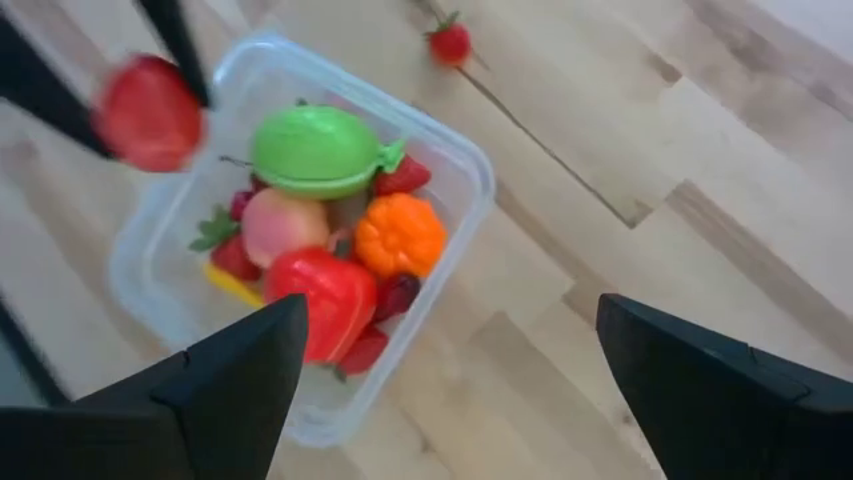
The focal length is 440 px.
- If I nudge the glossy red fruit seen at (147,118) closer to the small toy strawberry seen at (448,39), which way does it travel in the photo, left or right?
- Right.
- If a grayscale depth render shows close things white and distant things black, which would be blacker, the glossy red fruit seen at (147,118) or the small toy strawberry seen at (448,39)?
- The small toy strawberry.
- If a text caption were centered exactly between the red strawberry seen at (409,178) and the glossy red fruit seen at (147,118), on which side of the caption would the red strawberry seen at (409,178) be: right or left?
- Right.
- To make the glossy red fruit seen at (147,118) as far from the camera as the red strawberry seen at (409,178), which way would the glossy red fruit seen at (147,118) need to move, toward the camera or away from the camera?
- Away from the camera.
